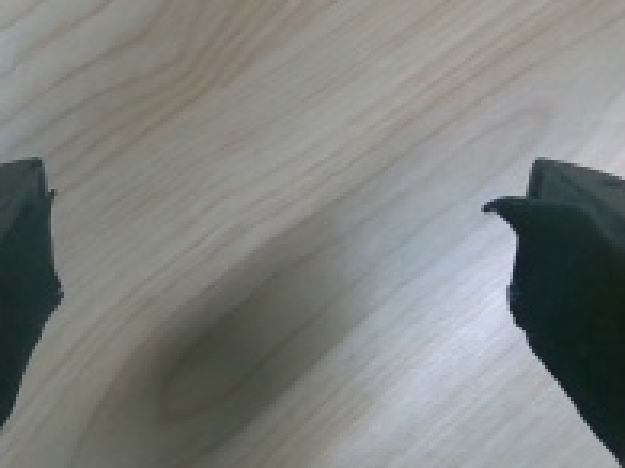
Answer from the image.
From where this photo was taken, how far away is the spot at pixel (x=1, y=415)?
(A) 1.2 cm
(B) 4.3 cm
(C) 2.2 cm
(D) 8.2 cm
D

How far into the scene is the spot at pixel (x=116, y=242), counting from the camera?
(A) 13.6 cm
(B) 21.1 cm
A

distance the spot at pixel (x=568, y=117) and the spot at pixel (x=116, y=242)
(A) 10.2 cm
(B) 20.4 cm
A

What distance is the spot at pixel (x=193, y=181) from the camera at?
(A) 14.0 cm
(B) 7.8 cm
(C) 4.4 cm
A

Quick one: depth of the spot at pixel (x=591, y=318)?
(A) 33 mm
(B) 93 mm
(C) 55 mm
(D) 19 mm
B

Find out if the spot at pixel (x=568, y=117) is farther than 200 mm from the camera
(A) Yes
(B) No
B

